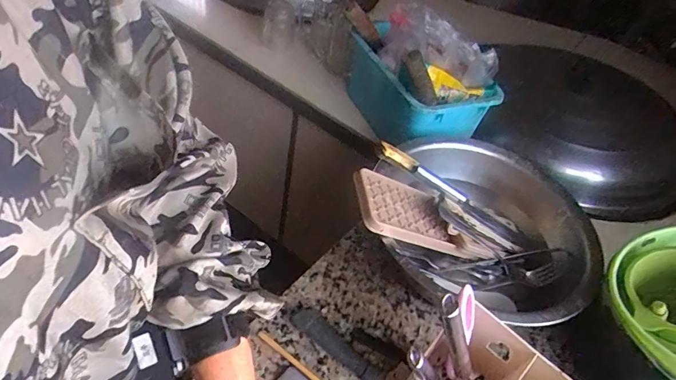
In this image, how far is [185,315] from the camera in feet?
1.016

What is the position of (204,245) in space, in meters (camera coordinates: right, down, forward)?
(-0.103, 0.043, 0.338)

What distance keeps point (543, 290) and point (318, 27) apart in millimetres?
687

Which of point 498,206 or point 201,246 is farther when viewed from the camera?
point 498,206

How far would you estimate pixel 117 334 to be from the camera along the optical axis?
9.23 inches

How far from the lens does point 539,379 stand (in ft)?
1.436

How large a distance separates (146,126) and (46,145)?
0.217ft

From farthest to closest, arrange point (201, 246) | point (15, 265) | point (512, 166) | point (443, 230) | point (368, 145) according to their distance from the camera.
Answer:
1. point (368, 145)
2. point (512, 166)
3. point (443, 230)
4. point (201, 246)
5. point (15, 265)

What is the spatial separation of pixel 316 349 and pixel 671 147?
0.808 meters

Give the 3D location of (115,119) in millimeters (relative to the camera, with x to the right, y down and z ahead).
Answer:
(-125, -39, 246)

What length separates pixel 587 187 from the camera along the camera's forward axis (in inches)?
31.63

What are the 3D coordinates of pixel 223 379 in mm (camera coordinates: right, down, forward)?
(-82, 137, 317)

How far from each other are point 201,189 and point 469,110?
1.688 feet

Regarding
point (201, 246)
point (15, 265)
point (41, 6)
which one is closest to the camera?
point (15, 265)

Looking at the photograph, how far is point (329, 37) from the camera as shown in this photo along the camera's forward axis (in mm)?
942

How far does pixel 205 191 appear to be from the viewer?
364mm

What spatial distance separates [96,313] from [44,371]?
31mm

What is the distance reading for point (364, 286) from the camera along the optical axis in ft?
1.994

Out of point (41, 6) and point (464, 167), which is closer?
point (41, 6)

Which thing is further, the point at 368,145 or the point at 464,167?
the point at 368,145

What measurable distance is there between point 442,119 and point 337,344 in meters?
0.392

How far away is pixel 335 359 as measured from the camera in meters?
0.527

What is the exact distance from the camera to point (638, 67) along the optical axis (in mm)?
1293
